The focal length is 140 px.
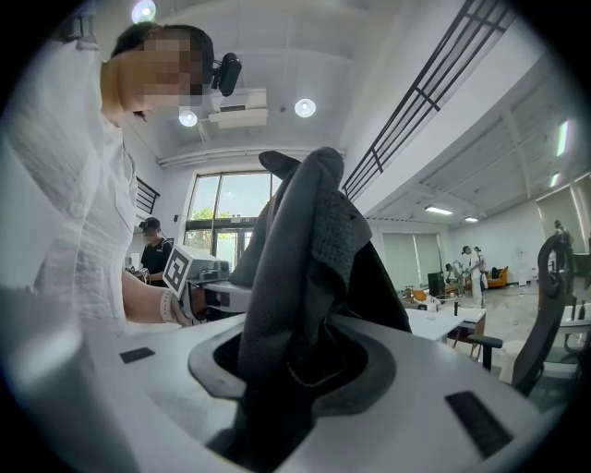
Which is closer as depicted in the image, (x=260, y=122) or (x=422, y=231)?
(x=260, y=122)

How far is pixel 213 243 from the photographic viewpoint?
3.58 meters

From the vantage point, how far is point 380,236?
3.90 metres

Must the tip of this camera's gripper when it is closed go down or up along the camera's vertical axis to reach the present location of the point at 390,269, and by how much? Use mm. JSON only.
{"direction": "down", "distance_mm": 875}

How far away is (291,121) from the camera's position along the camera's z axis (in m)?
3.56

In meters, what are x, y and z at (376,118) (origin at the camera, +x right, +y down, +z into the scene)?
(1.765, -2.630, 2.230)

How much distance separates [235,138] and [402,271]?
698.4 cm

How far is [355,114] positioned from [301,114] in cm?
152.9

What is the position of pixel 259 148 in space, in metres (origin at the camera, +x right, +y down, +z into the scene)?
(-1.042, -2.642, 3.584)

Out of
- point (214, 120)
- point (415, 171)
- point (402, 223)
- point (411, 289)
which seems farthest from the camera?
point (402, 223)

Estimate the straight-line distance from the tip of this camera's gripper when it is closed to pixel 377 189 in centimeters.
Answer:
292.8

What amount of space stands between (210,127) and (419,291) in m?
8.34

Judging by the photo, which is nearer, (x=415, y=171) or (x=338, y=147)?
(x=415, y=171)

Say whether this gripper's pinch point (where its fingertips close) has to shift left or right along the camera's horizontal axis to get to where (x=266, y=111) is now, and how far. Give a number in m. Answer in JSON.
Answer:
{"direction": "left", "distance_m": 0.743}

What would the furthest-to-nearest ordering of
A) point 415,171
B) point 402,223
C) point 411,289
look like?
point 402,223, point 411,289, point 415,171

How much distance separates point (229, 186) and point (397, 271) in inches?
234.02

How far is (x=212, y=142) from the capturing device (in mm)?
3735

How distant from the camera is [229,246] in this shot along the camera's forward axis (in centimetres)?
363.2

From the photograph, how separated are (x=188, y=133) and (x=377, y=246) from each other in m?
7.06

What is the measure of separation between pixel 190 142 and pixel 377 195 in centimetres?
602.3

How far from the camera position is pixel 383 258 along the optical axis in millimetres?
3757

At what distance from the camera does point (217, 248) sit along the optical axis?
3583 millimetres

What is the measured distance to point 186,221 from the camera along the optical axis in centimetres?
357.4

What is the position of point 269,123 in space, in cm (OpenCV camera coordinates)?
(-83.0, -362.1, 359.6)

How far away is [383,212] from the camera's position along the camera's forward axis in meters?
3.43

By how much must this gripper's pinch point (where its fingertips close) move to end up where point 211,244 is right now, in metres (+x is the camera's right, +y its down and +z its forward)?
(-2.357, 0.105, 3.434)
